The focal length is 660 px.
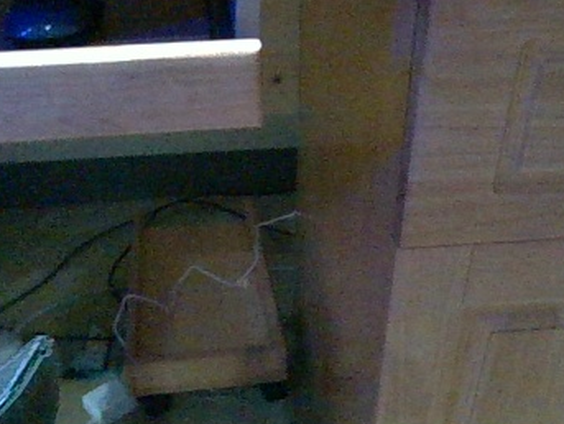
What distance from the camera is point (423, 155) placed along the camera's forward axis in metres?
0.444

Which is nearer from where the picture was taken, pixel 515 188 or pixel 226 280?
pixel 515 188

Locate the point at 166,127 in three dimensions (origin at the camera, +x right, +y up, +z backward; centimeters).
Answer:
(-6.4, 4.7, -36.1)

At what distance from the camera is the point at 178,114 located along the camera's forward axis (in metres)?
0.359

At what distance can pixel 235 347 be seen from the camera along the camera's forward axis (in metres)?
1.040

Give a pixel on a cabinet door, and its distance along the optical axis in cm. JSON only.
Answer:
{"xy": [563, 357], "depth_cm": 57.1}

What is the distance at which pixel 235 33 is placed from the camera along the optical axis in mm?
385

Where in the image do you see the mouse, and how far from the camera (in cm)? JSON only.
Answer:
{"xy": [53, 13], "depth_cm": 37.9}

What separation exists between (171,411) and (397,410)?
0.545 m

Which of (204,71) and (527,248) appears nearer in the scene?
(204,71)

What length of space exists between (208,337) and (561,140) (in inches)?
30.17

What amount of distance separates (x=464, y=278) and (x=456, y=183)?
9.0 cm

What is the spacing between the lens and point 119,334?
117.9cm

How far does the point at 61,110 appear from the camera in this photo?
0.346 meters

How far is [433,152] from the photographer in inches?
17.44

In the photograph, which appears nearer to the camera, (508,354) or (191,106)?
(191,106)

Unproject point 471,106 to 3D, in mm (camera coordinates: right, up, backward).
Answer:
(122, 69, -427)

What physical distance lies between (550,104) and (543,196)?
0.073 meters

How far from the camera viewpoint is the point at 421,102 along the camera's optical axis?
42.2cm
